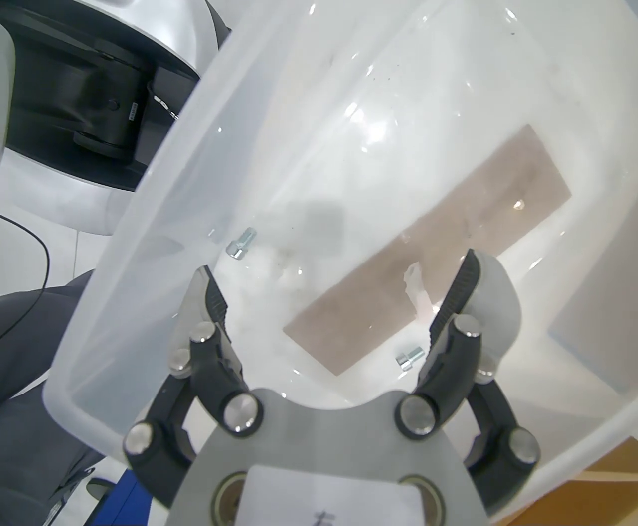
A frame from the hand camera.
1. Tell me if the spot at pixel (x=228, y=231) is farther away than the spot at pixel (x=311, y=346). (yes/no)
No.
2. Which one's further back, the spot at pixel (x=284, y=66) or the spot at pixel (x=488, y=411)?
spot at pixel (x=284, y=66)
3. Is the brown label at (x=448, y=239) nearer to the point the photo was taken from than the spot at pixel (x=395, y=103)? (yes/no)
No.
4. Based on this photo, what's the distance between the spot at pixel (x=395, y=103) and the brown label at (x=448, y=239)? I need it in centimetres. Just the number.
9.3
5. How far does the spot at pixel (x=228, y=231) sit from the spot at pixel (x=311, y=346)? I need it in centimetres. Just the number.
10.9
